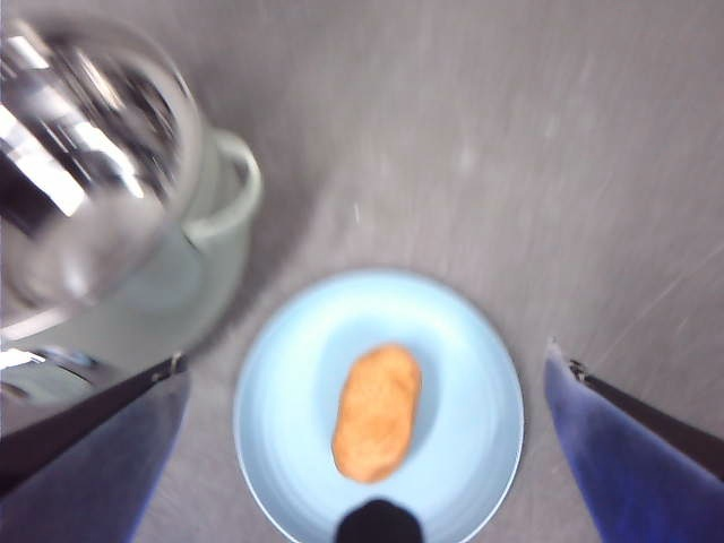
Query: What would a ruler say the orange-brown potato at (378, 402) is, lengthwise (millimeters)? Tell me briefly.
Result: It measures roughly 88 millimeters.
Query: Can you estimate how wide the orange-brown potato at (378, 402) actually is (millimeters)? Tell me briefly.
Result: 48 millimeters, roughly.
